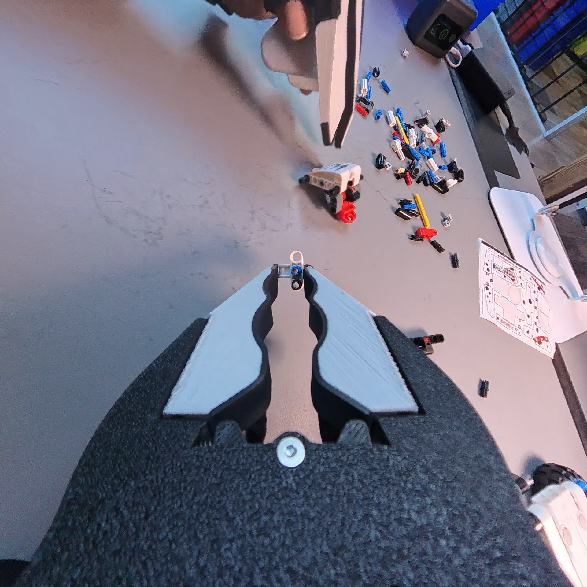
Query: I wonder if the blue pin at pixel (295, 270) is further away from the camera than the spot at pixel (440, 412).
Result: yes
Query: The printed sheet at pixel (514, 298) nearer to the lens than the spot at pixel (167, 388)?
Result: no
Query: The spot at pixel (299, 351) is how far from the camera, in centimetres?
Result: Its depth is about 16.8 cm.
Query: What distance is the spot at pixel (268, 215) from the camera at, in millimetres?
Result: It's roughly 188 mm from the lens.
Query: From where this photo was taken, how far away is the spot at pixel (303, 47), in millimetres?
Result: Somewhere near 164 mm.
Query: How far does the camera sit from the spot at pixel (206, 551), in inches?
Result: It's roughly 1.6 in from the lens.
